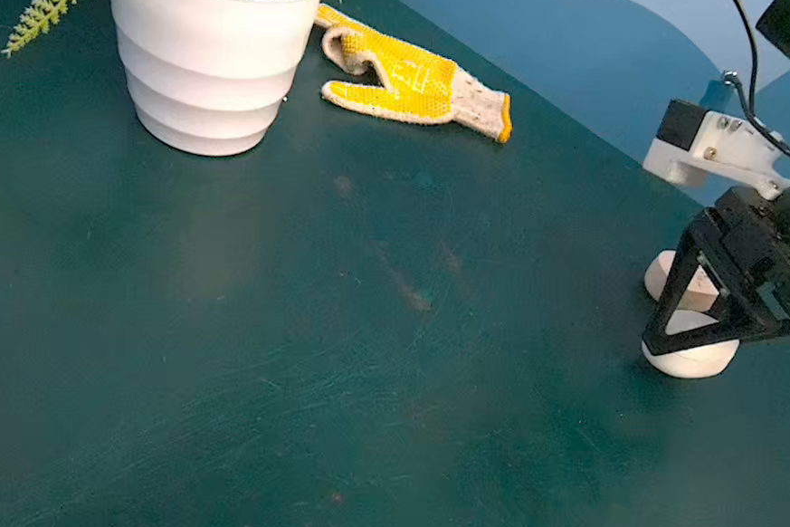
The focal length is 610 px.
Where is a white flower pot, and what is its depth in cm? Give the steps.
Pixel: (214, 48)
Opposite edges: (118, 42), (293, 74)
Apparent size = sqrt((293 - 118)^2 + (74 - 42)^2) = 178 px
Physical size: about 10.4 cm
Depth = focal length * physical size / apparent size = 610 * 10.4 / 178 = 35.6 cm
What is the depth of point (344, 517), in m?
0.281
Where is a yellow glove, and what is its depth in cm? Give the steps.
Pixel: (425, 93)
Opposite edges: (323, 51), (510, 134)
Apparent size = sqrt((510 - 323)^2 + (134 - 51)^2) = 205 px
Physical size: about 18.0 cm
Depth = focal length * physical size / apparent size = 610 * 18.0 / 205 = 53.6 cm
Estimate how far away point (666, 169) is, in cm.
38.3
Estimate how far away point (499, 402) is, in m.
0.353
